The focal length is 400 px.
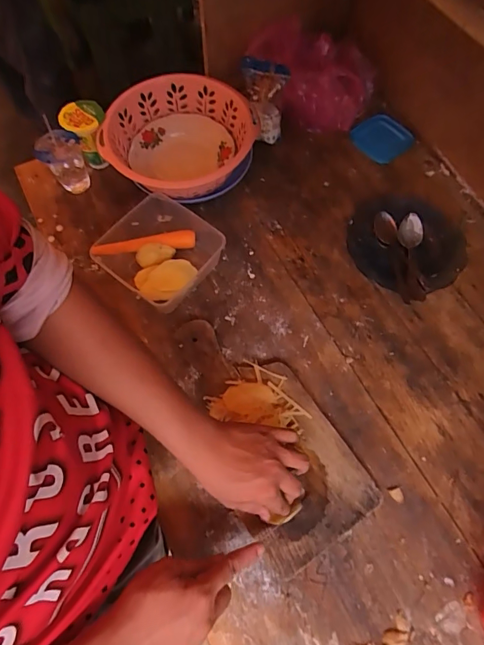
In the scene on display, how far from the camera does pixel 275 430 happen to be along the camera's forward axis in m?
0.469

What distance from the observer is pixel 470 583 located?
1.577 ft

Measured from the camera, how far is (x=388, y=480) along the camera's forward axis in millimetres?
526

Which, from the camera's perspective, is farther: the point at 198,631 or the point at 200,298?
the point at 200,298

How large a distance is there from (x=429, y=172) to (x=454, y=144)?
0.056 meters

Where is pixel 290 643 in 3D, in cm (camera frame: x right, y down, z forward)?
(5.6, 36.5, 45.8)

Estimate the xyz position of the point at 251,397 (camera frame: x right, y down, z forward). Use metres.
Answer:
(0.013, 0.099, 0.530)

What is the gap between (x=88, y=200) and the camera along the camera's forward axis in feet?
2.267

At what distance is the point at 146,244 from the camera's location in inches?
24.60

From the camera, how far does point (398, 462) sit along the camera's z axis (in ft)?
1.754

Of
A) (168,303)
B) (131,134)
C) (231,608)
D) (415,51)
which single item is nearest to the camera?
(231,608)

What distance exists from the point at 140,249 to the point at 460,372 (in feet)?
1.673

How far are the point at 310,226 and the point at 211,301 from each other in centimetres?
21.0

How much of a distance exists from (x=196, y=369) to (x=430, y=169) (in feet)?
1.778

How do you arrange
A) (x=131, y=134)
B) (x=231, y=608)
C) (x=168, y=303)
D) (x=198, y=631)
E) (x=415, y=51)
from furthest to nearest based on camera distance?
(x=415, y=51)
(x=131, y=134)
(x=168, y=303)
(x=231, y=608)
(x=198, y=631)

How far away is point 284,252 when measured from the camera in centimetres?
66.0

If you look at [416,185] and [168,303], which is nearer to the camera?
[168,303]

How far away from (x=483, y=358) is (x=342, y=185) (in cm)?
36.0

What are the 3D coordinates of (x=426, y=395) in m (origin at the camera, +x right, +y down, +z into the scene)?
(0.261, 0.103, 0.571)

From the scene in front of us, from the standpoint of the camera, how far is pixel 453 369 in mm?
586

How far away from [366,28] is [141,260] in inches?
22.71

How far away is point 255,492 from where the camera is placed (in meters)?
0.426

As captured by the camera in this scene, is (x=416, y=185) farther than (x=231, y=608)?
Yes
